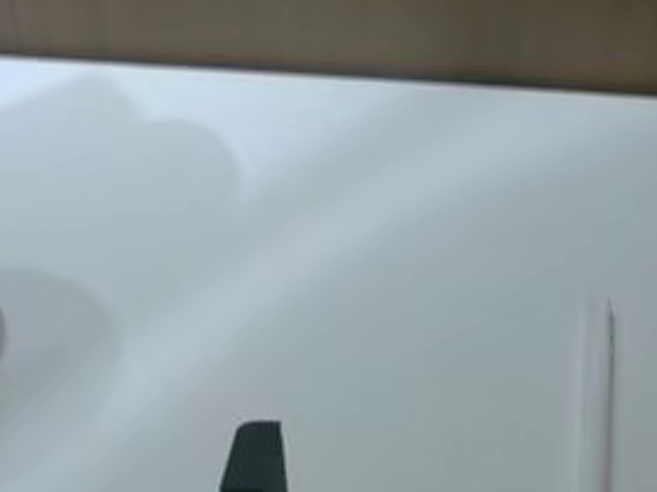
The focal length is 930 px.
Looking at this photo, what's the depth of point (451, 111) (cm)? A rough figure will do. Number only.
41
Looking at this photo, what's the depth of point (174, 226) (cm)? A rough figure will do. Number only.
35
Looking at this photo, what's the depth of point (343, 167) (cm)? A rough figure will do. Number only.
38
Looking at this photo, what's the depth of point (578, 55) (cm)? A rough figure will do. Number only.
41
